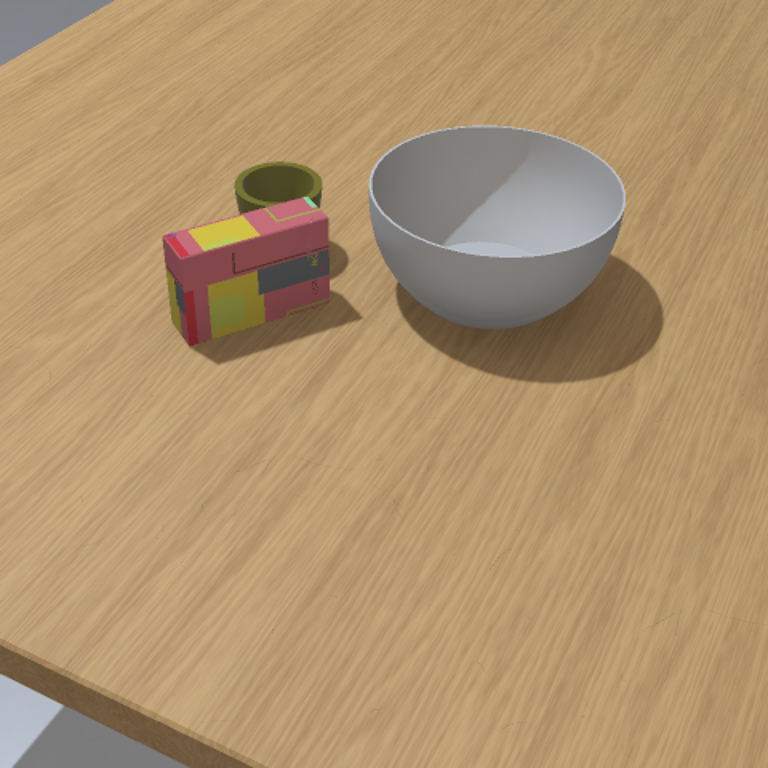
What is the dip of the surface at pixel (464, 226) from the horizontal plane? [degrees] 49
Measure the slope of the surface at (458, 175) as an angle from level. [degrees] 73
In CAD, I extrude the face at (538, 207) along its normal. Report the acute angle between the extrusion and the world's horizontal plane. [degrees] 28
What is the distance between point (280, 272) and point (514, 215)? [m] 0.181
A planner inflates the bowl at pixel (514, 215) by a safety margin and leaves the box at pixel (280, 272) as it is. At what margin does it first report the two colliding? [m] 0.027
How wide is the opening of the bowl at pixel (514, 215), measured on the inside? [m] 0.154
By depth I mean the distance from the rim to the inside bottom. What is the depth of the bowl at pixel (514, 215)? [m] 0.072
